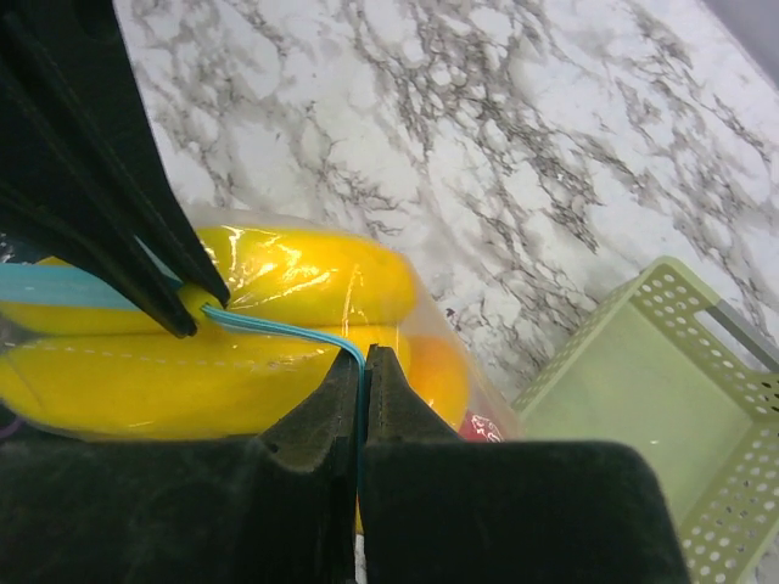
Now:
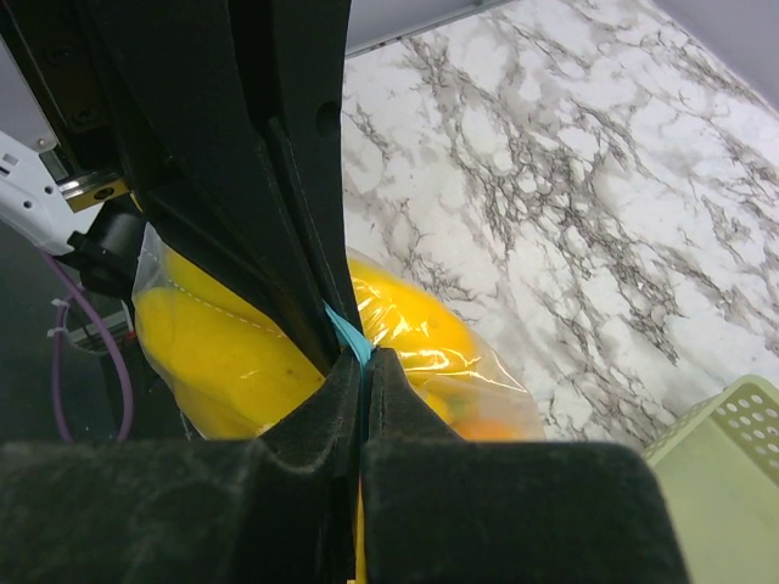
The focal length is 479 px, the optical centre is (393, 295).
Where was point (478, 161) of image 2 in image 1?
[387, 52]
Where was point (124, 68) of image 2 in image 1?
moved
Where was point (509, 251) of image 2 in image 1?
[428, 152]
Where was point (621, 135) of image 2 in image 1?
[535, 14]
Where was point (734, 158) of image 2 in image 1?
[645, 35]
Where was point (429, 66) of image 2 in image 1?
out of view
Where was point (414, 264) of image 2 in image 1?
[329, 175]
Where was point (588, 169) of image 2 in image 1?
[503, 55]
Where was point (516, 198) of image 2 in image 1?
[431, 93]
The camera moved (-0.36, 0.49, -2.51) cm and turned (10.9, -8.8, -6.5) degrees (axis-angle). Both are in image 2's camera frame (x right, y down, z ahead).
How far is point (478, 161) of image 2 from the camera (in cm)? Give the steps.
In image 1: (387, 52)
Lens distortion: small
With the camera's turn undone = (387, 52) rotated by (-10.9, 8.8, 6.5) degrees = (480, 160)
Shift in x = 480 − 478 = 2 px, too small to triangulate
Estimated depth ≈ 59.1 cm
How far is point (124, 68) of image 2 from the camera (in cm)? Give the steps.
In image 1: it moved, so can't triangulate
Estimated depth ≈ 8.1 cm
